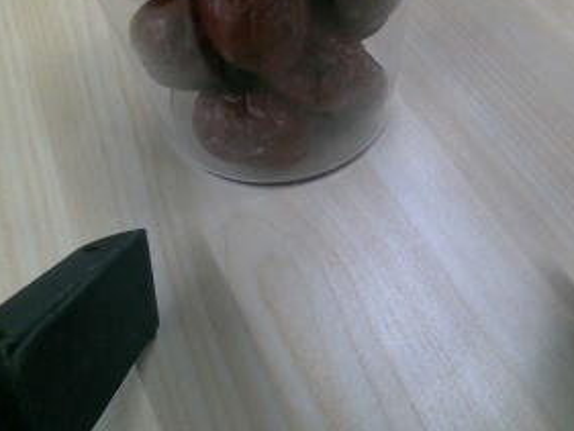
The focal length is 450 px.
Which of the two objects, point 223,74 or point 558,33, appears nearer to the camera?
point 223,74

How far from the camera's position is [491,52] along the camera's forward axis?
0.128m

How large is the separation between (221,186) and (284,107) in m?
0.030

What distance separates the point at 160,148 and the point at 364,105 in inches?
2.18

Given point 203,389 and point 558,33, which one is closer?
point 203,389

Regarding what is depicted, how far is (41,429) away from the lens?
5.8 centimetres

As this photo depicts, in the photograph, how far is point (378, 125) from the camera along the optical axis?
115 mm

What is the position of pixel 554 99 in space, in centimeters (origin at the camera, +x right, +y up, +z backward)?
(7.5, 3.3, -11.8)

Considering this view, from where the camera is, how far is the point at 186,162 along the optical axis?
118mm

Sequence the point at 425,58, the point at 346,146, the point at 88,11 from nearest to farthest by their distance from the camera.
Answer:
the point at 346,146 → the point at 425,58 → the point at 88,11

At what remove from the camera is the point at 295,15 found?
0.252 ft

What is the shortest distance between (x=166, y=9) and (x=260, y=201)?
0.049 metres

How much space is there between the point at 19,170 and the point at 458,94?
0.119m

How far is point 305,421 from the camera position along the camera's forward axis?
0.285 feet

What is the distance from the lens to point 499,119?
116 mm

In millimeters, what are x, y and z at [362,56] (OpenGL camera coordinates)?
(16, 33, -92)

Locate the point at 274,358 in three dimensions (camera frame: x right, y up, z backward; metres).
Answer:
(-0.002, -0.030, -0.093)

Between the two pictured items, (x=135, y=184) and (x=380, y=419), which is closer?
(x=380, y=419)

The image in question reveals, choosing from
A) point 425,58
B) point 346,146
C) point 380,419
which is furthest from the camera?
point 425,58

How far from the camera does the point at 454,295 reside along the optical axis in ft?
0.313

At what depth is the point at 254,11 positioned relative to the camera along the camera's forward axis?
74 mm

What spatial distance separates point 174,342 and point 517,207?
86 millimetres

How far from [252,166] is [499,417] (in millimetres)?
75
